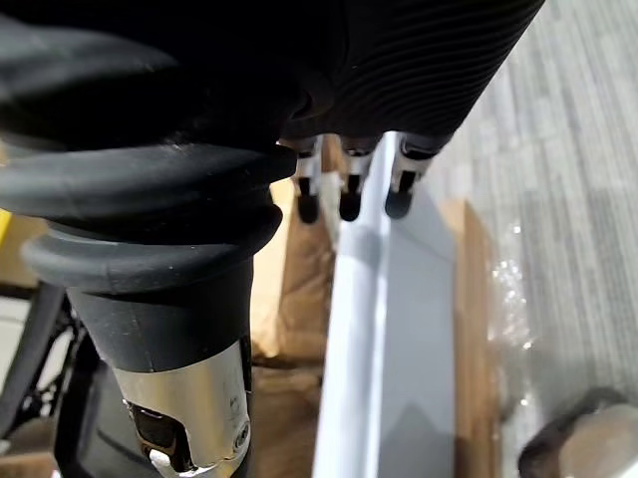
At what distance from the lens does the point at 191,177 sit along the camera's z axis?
5.4 centimetres

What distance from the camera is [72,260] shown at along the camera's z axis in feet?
0.189

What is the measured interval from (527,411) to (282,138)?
1.927ft

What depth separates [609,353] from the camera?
1.426 feet

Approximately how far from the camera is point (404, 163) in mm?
142

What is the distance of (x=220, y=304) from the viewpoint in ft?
0.249

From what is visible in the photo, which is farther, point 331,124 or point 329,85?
point 331,124

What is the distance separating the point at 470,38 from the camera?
0.230ft

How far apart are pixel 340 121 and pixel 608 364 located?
57.7cm

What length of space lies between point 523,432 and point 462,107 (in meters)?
0.574

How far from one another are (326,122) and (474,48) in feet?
0.140

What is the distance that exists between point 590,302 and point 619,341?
0.063 m

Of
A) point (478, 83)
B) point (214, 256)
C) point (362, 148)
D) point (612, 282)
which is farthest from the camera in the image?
point (612, 282)

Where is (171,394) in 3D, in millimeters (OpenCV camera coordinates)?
(-39, 40, 84)

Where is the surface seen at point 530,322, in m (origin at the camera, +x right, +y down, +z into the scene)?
(0.367, 0.119, 0.504)

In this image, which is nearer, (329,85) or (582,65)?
(329,85)

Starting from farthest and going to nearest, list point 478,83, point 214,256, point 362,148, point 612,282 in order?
1. point 612,282
2. point 362,148
3. point 478,83
4. point 214,256

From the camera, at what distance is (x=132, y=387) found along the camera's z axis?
0.268 ft

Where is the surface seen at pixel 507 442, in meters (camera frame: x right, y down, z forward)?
(0.314, 0.306, 0.479)

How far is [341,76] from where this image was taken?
73mm

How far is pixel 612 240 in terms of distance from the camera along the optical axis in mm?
468

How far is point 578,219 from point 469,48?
595 mm

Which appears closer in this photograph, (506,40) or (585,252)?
(506,40)
